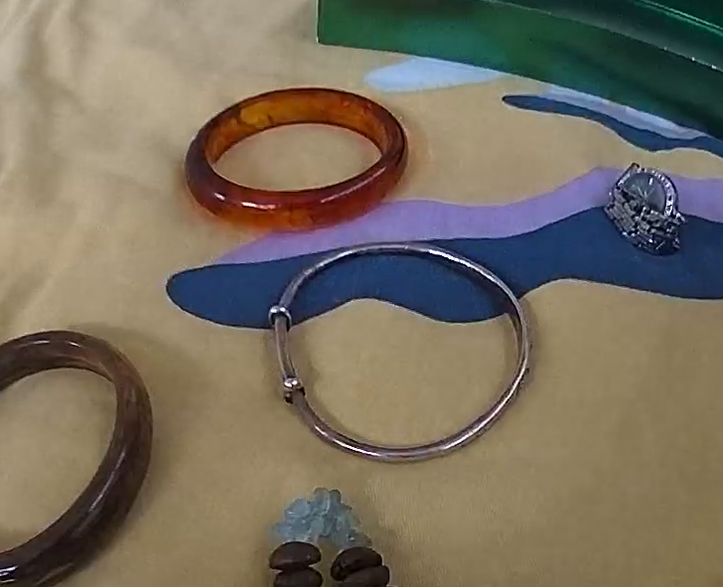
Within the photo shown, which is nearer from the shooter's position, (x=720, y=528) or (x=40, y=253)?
(x=720, y=528)

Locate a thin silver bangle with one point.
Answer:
(403, 351)

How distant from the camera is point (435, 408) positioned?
0.143 metres

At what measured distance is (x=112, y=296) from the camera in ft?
0.555

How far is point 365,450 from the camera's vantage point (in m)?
0.134

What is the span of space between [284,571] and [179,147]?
6.46 inches

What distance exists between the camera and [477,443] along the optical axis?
0.137 meters

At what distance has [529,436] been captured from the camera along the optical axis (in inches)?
5.44

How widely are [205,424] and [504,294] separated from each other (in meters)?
0.087

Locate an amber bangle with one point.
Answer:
(295, 161)

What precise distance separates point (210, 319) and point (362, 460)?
5.9cm

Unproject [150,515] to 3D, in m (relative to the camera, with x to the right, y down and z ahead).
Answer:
(-0.047, 0.046, 0.122)

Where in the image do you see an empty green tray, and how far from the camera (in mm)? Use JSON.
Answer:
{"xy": [593, 35], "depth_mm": 237}

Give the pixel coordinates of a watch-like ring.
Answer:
[645,206]

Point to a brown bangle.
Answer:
(28, 462)

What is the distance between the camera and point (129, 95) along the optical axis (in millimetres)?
251

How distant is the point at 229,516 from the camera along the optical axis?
12.2 cm

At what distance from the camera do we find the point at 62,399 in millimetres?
144

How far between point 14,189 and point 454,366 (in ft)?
0.580

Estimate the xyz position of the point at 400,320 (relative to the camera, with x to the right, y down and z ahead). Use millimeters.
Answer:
(10, 7, 162)

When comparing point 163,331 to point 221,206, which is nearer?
point 163,331

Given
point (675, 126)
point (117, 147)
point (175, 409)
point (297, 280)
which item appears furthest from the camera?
point (675, 126)
